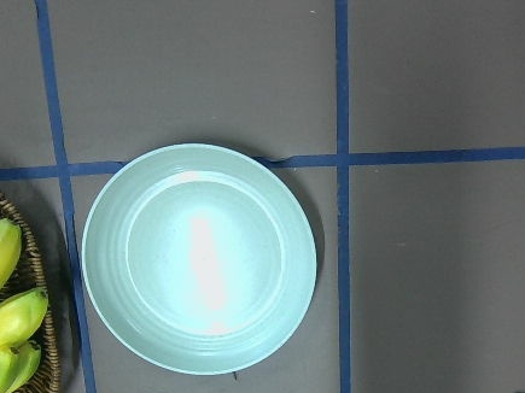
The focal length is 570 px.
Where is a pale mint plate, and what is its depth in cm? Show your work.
Location: (199, 254)
Edges: (82, 259), (315, 259)
Span in the image = 315 - 82 = 233 px
Physical span: about 19.5 cm
Depth = focal length * physical span / span in the image = 570 * 19.5 / 233 = 47.7 cm
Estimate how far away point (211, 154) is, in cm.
45.2
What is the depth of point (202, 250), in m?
0.485
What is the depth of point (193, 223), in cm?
47.9
